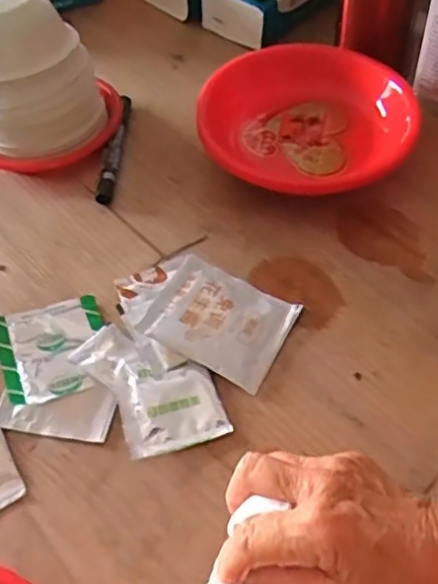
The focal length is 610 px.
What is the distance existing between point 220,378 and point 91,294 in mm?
126

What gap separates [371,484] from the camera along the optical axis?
0.336 metres

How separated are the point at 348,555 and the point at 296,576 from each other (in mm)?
37

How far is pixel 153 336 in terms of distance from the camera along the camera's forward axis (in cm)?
43.5

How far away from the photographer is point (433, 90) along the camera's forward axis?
1.823 feet

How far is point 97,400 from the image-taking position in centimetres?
42.2

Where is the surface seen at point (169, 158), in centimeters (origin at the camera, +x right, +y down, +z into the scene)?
(-4.5, -12.3, 55.8)

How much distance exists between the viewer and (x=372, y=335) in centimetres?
44.5

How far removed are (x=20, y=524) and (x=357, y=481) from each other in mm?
203

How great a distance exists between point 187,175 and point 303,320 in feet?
0.585

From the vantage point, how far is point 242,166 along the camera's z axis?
1.600ft

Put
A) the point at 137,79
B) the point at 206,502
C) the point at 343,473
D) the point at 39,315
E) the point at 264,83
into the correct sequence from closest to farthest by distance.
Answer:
the point at 343,473, the point at 206,502, the point at 39,315, the point at 264,83, the point at 137,79

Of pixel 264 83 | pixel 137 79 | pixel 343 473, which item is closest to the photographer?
pixel 343 473

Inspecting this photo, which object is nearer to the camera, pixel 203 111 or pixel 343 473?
pixel 343 473

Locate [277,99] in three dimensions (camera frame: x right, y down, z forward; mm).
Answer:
(55, -181, 562)

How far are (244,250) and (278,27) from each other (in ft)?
0.918

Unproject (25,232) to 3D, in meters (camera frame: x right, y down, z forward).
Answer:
(-0.161, -0.051, 0.518)

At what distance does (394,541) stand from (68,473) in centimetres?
20.4

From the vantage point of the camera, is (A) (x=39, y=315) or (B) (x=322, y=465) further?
(A) (x=39, y=315)

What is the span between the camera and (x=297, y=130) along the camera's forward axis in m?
0.553

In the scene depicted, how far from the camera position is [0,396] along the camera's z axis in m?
0.432

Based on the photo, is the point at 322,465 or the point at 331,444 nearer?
the point at 322,465

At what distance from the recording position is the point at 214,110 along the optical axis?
504 millimetres
